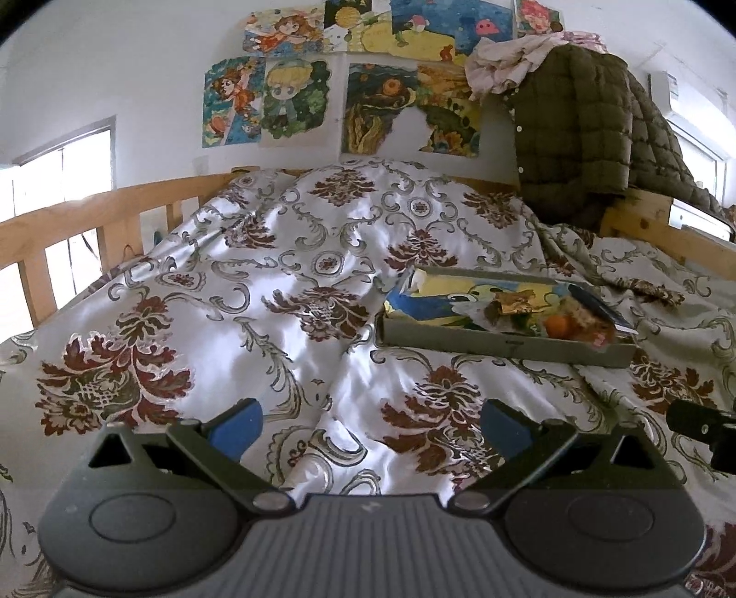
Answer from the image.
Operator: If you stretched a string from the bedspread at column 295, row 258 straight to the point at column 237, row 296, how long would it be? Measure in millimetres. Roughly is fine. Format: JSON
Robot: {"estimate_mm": 249}
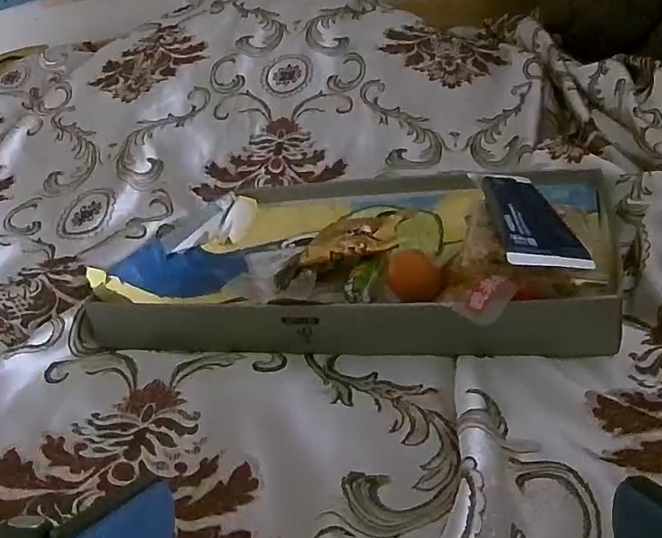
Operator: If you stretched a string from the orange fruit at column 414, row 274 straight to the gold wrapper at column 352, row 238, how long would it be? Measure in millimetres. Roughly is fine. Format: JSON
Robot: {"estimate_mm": 68}
